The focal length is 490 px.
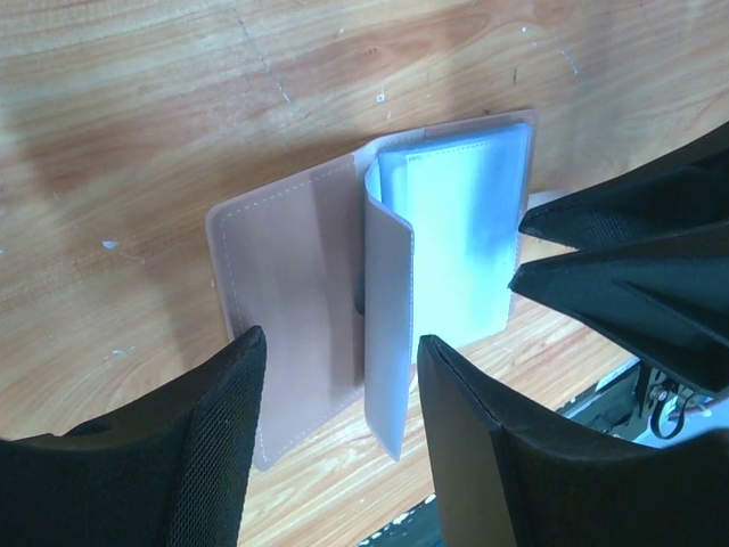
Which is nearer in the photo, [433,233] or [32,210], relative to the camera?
[32,210]

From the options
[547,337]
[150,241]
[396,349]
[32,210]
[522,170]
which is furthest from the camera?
[547,337]

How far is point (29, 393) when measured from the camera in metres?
0.155

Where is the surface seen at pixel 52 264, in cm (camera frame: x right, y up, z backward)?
(-9.4, 0.3, -14.3)

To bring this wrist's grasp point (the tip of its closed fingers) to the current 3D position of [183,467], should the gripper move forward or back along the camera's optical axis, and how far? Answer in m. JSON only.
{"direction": "back", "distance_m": 0.078}

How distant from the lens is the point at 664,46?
245 millimetres

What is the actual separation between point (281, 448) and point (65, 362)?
9.6 cm

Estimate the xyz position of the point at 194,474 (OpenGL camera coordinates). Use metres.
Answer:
(-0.027, -0.032, -0.075)

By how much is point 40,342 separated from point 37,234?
37 millimetres

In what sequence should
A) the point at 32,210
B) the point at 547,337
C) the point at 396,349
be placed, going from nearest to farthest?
1. the point at 32,210
2. the point at 396,349
3. the point at 547,337

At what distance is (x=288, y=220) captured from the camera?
0.574 ft

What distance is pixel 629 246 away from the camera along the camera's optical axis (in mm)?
171

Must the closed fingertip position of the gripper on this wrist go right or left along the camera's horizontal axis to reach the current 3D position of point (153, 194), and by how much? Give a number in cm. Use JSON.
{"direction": "left", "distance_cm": 5.9}

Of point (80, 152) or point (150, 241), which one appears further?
point (150, 241)

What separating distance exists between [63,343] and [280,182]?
89 millimetres

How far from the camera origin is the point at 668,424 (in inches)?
16.47

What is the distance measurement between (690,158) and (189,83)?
0.174 meters

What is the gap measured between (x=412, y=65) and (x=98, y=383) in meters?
0.158

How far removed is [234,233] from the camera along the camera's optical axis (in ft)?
0.547

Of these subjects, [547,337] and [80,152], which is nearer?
[80,152]

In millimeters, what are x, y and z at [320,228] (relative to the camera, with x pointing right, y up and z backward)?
(-17, 17, -182)

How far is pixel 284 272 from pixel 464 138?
8.6 cm

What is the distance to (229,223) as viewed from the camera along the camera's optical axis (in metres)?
0.165

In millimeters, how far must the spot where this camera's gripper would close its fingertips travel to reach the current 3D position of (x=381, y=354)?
48

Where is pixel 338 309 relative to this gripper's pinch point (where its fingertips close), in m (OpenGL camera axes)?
(-0.004, 0.005, -0.052)

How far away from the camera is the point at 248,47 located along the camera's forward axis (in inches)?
5.77

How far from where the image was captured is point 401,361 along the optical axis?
0.183 m
